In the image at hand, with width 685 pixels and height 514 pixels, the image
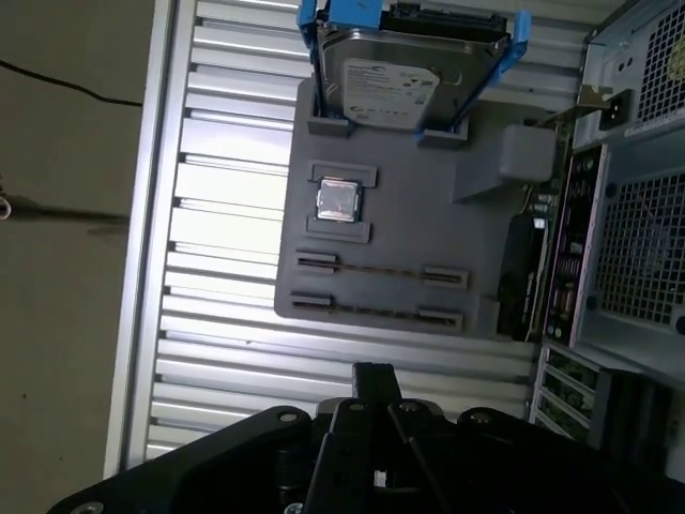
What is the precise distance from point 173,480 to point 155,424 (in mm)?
348

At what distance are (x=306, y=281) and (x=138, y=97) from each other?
1044 mm

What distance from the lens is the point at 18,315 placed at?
1.169 metres

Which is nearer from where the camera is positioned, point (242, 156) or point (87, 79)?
point (242, 156)

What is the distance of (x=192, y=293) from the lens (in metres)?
0.376

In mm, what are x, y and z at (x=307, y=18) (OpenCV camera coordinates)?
(-18, -121, 209)

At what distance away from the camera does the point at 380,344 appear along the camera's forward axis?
37.8cm

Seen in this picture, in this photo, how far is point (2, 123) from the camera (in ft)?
3.760

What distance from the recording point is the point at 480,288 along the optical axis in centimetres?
36.6

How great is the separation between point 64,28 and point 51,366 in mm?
933

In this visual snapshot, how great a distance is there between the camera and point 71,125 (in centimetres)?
114.5

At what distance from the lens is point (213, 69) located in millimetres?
366

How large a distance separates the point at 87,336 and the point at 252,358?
1019 millimetres

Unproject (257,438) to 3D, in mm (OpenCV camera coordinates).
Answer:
(-20, 41, 99)

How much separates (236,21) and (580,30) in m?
0.300

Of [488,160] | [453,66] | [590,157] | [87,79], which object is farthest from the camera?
[87,79]

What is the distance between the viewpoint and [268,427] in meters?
0.104

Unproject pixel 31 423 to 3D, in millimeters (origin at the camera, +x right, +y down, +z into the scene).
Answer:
(-891, 462, 1195)

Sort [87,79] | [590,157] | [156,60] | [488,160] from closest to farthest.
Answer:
[488,160], [590,157], [156,60], [87,79]

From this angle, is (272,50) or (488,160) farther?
(272,50)

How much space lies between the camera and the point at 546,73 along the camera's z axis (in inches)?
14.43

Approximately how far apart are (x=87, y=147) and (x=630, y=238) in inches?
50.47

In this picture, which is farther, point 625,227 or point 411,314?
point 411,314
